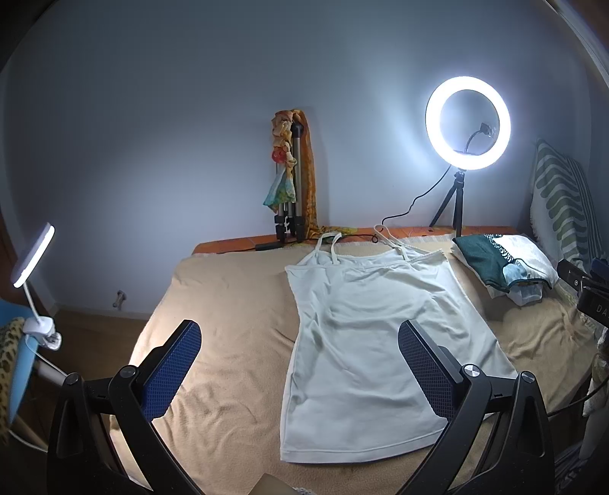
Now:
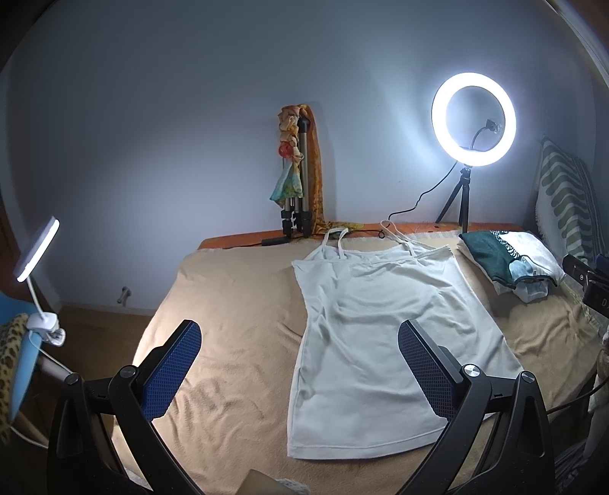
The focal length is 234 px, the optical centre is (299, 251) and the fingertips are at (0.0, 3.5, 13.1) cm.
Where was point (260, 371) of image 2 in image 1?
[254, 376]
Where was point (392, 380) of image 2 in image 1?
[385, 385]
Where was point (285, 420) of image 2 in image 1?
[278, 425]
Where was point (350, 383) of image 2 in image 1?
[343, 388]
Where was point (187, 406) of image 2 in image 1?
[181, 410]
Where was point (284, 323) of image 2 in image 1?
[277, 329]
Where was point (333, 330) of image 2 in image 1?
[325, 336]
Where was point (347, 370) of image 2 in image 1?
[340, 375]
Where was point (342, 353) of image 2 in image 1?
[334, 359]
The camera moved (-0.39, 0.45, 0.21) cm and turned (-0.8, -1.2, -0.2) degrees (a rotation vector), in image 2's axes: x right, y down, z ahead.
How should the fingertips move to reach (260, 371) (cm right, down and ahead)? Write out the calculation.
In image 1: (254, 376)
Lens distortion: too large to triangulate
Depth ≈ 28.7 cm
Right of the camera ≈ -5.3 cm
Down from the camera ≈ 16.5 cm
From the fingertips = (right, down, depth) - fingertips = (-5.3, 16.5, 28.7) - (0.0, 3.5, 13.1) = (-5.3, 13.0, 15.6) cm
Between the fingers? no
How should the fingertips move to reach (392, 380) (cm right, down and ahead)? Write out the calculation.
In image 1: (385, 385)
Lens distortion: too large to triangulate
Depth ≈ 25.2 cm
Right of the camera ≈ 12.0 cm
Down from the camera ≈ 16.8 cm
From the fingertips = (right, down, depth) - fingertips = (12.0, 16.8, 25.2) - (0.0, 3.5, 13.1) = (12.0, 13.3, 12.1) cm
Between the fingers? no
